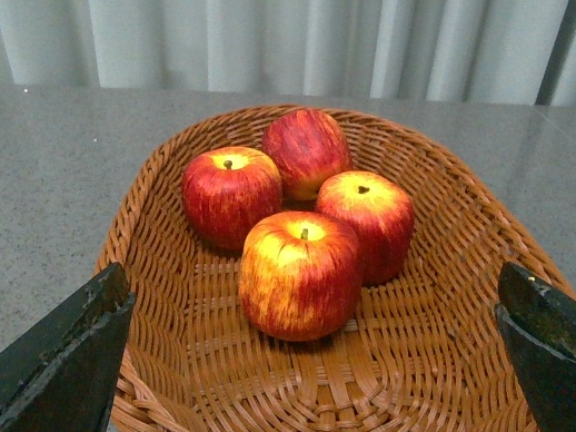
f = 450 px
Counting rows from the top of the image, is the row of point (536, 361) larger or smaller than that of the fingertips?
The row number is larger for point (536, 361).
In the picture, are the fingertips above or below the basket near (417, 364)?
In the picture, the fingertips are above the basket near (417, 364).
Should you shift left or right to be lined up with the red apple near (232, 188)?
That's left.
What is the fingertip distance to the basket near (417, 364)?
The fingertips are 18.1 centimetres from the basket near (417, 364).
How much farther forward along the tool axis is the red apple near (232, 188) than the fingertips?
Estimated 17.0 centimetres.
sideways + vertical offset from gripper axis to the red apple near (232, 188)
The sideways and vertical offset from the gripper's axis to the red apple near (232, 188) is 3.0 centimetres left and 8.3 centimetres down.
